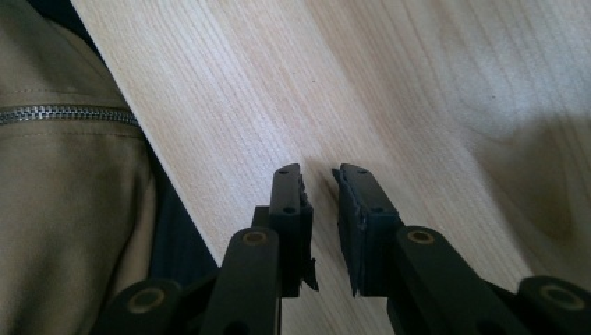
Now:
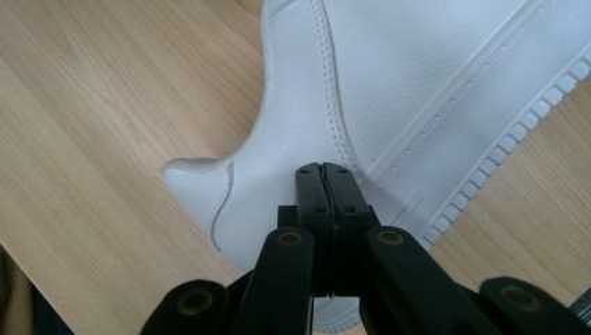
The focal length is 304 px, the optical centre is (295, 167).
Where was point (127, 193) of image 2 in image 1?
[396, 139]
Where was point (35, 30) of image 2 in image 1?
out of view
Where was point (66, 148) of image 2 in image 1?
[295, 32]
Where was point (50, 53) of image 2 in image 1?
out of view
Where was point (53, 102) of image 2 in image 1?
out of view
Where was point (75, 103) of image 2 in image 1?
out of view
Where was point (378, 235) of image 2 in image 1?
on the gripper
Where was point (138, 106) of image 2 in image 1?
out of view
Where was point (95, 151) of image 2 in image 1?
[351, 48]
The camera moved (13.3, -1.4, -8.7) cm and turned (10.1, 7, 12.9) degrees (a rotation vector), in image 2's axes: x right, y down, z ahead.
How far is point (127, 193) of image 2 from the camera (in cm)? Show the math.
In image 1: (396, 139)
Lens distortion: small
Corrected for the turn = (396, 139) rotated by (-10.1, -7, -12.9) degrees = (353, 175)
Disparity in x = 353 - 127 = 226 px
Pixels from centre = 353 - 295 = 58 px
Depth = (focal length · move right - pixels from centre · move ahead) / disparity = (304 · 13.3 - 58 · (-8.7)) / 226 = (4043.2 - (-504.6)) / 226 = 4547.8 / 226 = 20.1 cm
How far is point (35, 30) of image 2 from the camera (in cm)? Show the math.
In image 1: out of view, so can't triangulate
Depth ≈ 21.0 cm
